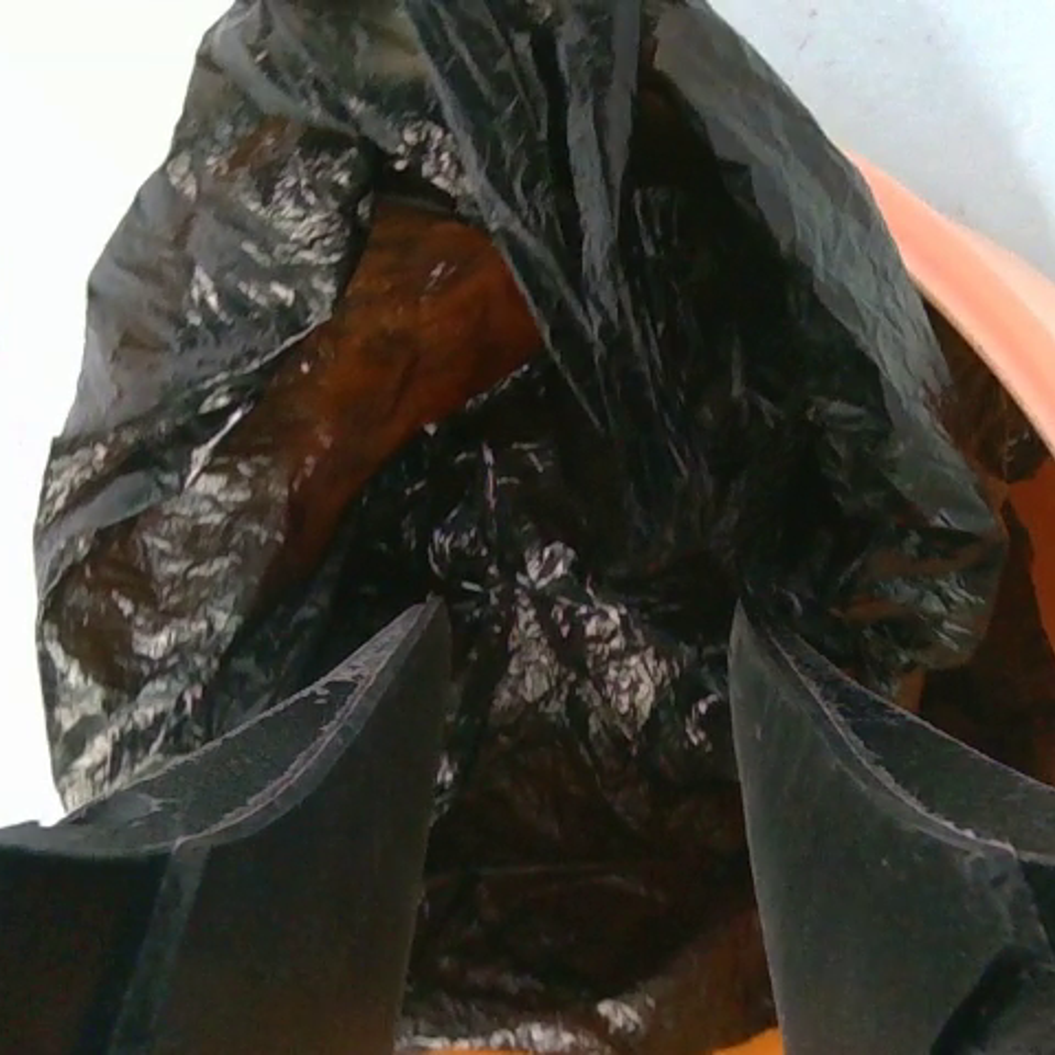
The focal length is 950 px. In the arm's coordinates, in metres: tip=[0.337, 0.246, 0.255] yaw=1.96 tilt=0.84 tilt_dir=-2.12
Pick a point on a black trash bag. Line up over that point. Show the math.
Black trash bag: at (572, 181)
Spot straight below the gripper: (960, 438)
Error right in the picture ≈ 0.021 m, ignoring height (the point only appears left of the landing spot because of the viewpoint)
Error up in the picture ≈ 0.064 m
Picture right, in the arm's axes = (cos(yaw), sin(yaw)) = (cos(1.96), sin(1.96)) = (-0.379, 0.925)
Picture up, in the arm's axes = (-sin(yaw), cos(yaw)) = (-0.925, -0.379)
Move = error right × picture right + error up × picture up = 0.021 × (-0.379, 0.925) + 0.064 × (-0.925, -0.379) = (-0.067, -0.005) m
Goal = tip + move = (0.337, 0.246) + (-0.067, -0.005) = (0.270, 0.241) m
Length of the move = √((-0.067)² + (-0.005)²) = 0.067 m
Lined up to begin with (within 0.02 m)? 0.067 ≥ 0.02, so no
